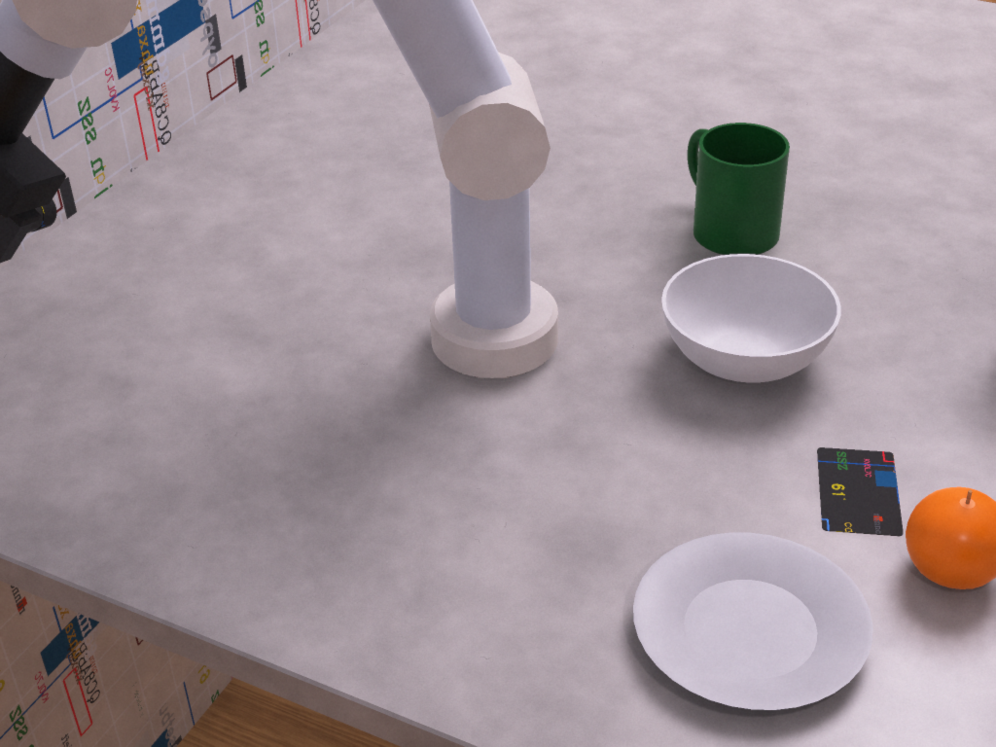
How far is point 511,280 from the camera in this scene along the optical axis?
1.098 meters

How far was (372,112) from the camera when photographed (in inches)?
58.17

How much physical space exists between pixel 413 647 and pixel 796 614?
24.3 cm

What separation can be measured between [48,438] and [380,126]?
1.701 feet

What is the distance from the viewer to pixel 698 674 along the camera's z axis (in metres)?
0.879

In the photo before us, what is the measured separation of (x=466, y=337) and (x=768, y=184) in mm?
300

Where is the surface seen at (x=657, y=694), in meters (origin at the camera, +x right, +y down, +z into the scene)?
(0.096, 0.195, 0.882)

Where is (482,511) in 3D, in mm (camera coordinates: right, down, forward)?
(-10, 96, 1013)

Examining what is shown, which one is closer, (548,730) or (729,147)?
(548,730)

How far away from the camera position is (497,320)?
111.6 centimetres

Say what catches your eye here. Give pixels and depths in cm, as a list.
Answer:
- bowl (750, 316): 116.9 cm
- plate (753, 621): 92.1 cm

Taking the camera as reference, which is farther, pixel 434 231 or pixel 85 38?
pixel 434 231

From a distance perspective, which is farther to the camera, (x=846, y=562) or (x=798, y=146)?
(x=798, y=146)

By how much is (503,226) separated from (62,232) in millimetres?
467

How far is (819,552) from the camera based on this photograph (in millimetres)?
973

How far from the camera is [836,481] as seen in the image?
1026 mm

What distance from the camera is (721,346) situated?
114.8cm

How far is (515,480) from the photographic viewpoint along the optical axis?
3.400ft
